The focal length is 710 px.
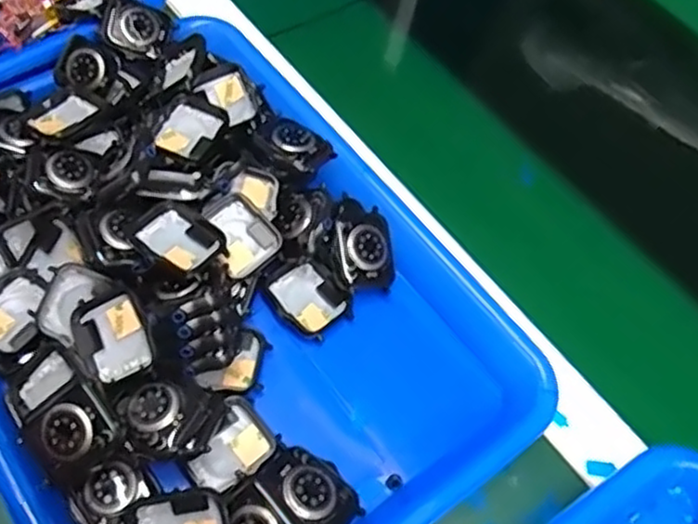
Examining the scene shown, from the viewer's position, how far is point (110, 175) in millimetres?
363

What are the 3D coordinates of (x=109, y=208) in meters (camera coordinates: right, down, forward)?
(-0.124, -0.027, 0.353)

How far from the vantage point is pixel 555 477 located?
37.2 centimetres

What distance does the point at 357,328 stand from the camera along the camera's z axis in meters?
0.388

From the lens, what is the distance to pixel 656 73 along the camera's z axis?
2.428 feet

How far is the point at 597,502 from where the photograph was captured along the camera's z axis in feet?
1.112

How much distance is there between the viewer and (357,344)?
0.385 metres

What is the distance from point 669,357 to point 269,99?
915 millimetres

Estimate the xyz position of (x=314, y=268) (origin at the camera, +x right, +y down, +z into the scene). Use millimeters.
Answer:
(-20, 3, 396)

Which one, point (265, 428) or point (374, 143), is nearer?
point (265, 428)

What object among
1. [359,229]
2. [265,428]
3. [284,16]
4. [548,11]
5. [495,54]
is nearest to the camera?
[265,428]

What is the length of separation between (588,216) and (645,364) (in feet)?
0.815

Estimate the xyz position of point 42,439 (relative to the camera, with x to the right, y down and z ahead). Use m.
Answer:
(-0.136, 0.079, 0.305)

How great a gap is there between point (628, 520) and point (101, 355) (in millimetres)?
263

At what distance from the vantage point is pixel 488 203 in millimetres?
1152

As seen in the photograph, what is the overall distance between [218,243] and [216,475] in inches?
4.41

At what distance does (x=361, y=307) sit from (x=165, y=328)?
0.364 ft

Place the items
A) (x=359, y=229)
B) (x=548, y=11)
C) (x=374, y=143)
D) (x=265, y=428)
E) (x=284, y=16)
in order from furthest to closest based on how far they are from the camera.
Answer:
1. (x=374, y=143)
2. (x=284, y=16)
3. (x=548, y=11)
4. (x=359, y=229)
5. (x=265, y=428)

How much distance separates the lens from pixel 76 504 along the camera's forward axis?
12.26 inches

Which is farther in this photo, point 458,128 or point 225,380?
point 458,128

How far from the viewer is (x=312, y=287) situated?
0.396 m

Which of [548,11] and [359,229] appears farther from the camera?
[548,11]

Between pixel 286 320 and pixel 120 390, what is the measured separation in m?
0.094
